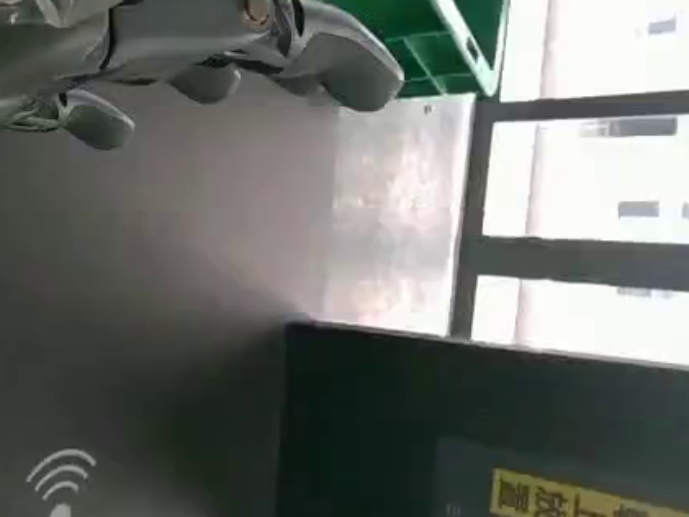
Checking: how far is the surface at x=639, y=418 from the surface at x=84, y=298? Answer: approx 0.220 metres
Work out how far the surface at x=149, y=372 is from the camera's viewpoint. Answer: Around 0.276 metres.
How far does the surface at x=414, y=475 lie from the point of view of this shot? Answer: Close to 0.335 metres.
How far does the surface at x=174, y=234 lie from the point of view of this shot? Answer: Roughly 0.289 metres from the viewpoint.
So which is further, the surface at x=84, y=298 or the surface at x=454, y=514? Answer: The surface at x=454, y=514, by depth.
